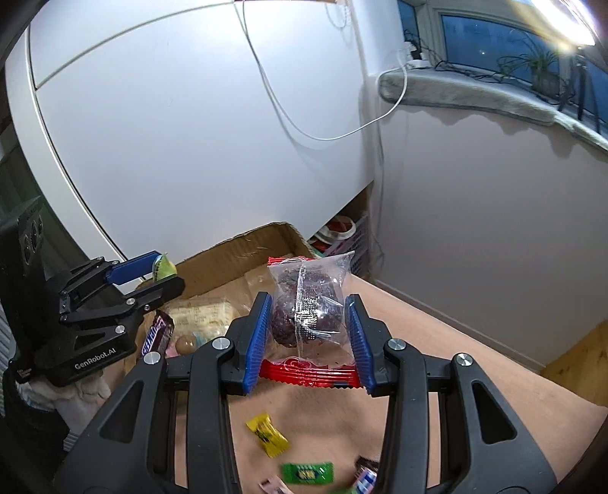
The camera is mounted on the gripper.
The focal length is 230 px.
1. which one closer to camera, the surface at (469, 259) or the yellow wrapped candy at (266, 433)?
the yellow wrapped candy at (266, 433)
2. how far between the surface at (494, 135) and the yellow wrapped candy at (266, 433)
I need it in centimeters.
62.5 centimeters
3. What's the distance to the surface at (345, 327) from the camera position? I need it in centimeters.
10.5 centimeters
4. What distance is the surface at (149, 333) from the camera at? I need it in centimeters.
21.4 centimeters
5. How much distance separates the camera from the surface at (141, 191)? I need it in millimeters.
251 millimeters
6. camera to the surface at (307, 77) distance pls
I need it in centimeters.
36.4 centimeters
